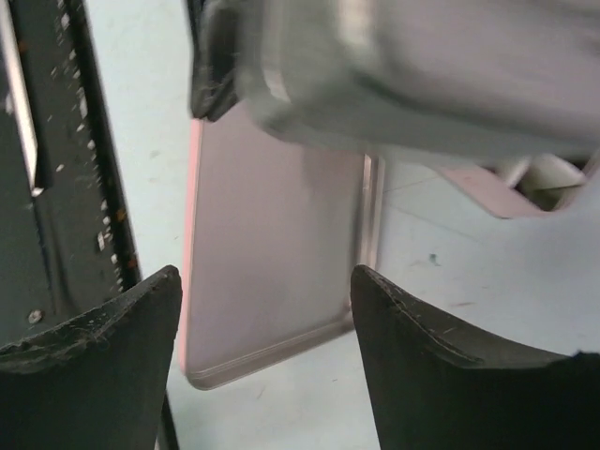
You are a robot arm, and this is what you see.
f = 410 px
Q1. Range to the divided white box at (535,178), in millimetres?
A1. 359 millimetres

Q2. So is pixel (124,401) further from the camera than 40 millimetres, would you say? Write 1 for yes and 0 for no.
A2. 1

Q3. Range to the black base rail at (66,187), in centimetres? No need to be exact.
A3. 33 centimetres

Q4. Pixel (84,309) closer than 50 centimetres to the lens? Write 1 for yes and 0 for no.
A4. 1

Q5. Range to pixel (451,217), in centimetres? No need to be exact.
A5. 37 centimetres

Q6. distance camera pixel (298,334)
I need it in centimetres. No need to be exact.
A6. 31 centimetres

